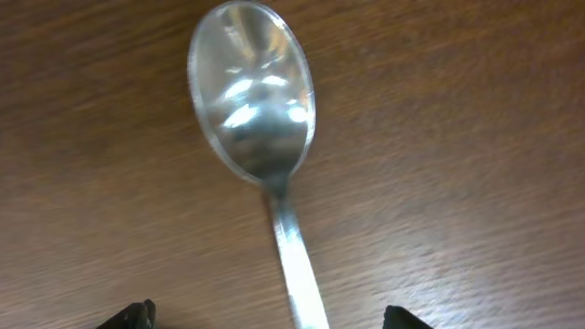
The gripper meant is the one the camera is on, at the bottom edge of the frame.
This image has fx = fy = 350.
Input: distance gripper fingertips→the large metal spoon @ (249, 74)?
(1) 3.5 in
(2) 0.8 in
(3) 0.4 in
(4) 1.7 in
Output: 1
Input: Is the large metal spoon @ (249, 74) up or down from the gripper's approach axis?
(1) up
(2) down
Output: 1
